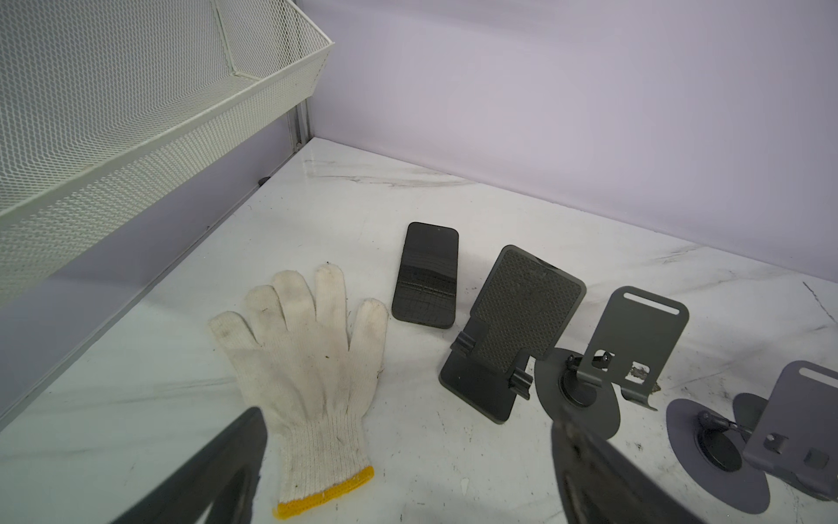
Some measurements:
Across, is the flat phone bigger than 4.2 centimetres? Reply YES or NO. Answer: YES.
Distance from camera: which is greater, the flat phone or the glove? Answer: The flat phone.
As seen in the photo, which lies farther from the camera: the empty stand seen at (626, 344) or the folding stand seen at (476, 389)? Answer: The folding stand.
